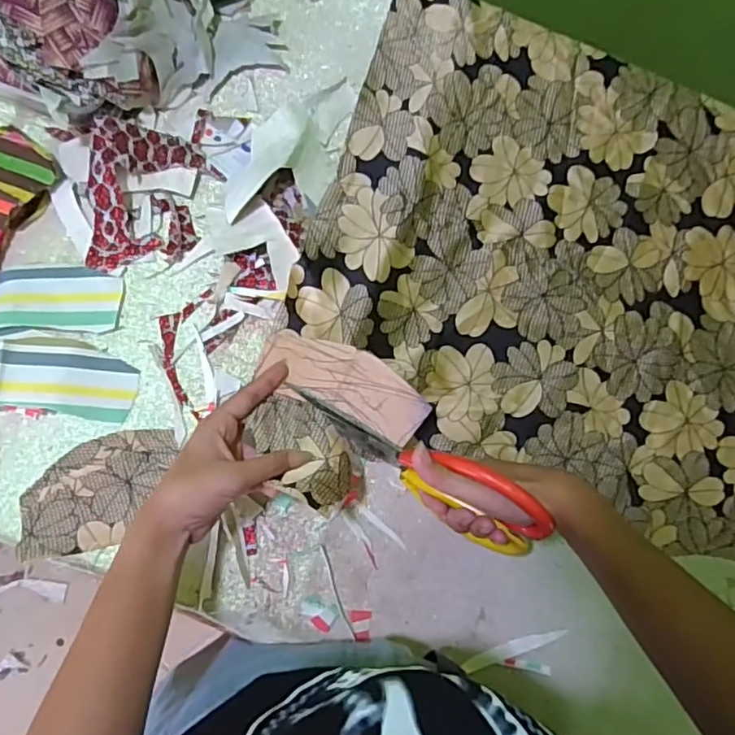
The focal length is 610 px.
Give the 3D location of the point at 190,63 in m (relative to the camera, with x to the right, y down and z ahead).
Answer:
(-0.148, -0.254, 0.511)

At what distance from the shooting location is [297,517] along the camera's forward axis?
18.91 inches

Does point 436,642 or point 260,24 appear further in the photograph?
point 260,24

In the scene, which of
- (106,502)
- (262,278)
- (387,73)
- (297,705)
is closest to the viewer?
(297,705)

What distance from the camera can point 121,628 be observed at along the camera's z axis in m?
0.345

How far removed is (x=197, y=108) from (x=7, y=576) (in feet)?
3.242

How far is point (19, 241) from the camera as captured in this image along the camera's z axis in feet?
1.631

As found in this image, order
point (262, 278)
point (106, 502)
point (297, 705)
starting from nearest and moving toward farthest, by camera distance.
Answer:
point (297, 705)
point (106, 502)
point (262, 278)

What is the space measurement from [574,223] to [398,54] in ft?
0.720

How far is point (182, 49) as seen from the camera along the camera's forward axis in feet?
1.648

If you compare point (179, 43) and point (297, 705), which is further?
point (179, 43)

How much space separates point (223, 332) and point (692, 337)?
403 millimetres

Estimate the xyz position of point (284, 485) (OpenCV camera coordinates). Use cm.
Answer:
(-5.7, 8.0, 40.9)

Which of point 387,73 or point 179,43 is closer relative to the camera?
point 179,43

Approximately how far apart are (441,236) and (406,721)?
1.255ft

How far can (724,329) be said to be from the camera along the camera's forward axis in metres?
0.553

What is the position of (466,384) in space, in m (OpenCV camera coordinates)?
(0.083, 0.014, 0.519)

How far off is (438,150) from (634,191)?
0.596 feet

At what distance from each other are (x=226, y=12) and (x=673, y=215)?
1.448 ft

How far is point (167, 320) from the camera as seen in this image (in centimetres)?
49.5

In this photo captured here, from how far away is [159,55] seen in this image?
1.629 ft

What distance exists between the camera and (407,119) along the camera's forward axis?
0.549m

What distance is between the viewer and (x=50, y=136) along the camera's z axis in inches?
20.03
